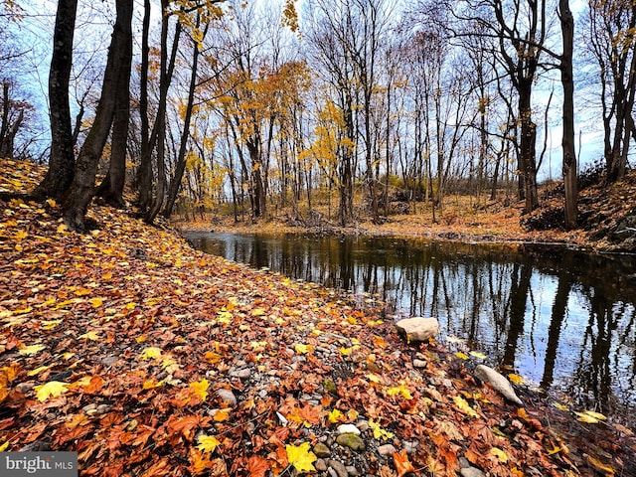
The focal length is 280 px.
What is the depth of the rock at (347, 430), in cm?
194.3
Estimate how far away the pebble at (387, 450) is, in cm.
186.3
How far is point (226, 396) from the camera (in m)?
2.05
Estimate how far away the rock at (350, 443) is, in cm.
184.8
